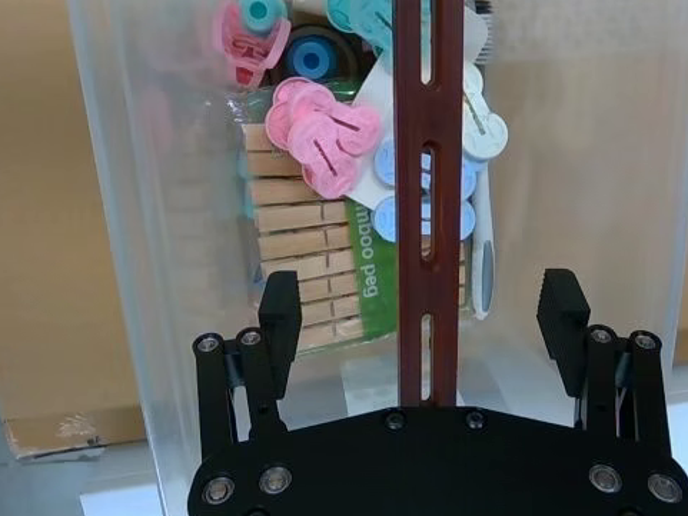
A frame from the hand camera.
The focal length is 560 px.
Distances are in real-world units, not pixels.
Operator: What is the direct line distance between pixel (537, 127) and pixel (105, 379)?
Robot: Approximately 309 mm
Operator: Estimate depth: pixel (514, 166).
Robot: Approximately 335 mm
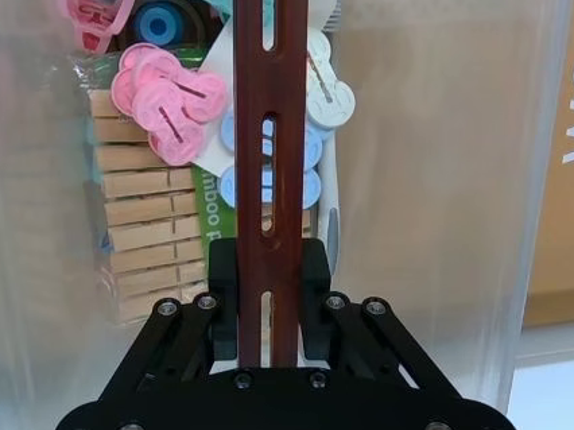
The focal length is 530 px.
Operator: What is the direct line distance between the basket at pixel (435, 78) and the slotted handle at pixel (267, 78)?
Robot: Approximately 211 mm
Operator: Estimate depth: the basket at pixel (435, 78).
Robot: Approximately 333 mm
